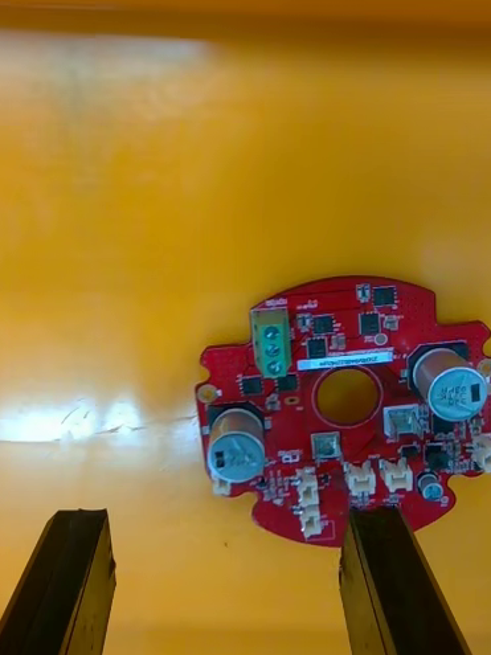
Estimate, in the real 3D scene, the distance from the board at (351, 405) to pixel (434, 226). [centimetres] 6.1 centimetres or so.
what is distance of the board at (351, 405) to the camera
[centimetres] About 16.8 centimetres.
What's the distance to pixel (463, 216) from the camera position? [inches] About 5.7 inches.
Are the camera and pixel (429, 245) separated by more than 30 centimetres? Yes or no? No.
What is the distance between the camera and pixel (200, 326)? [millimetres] Approximately 159 millimetres.
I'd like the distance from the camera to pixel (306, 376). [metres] It's roughly 0.162 metres from the lens.
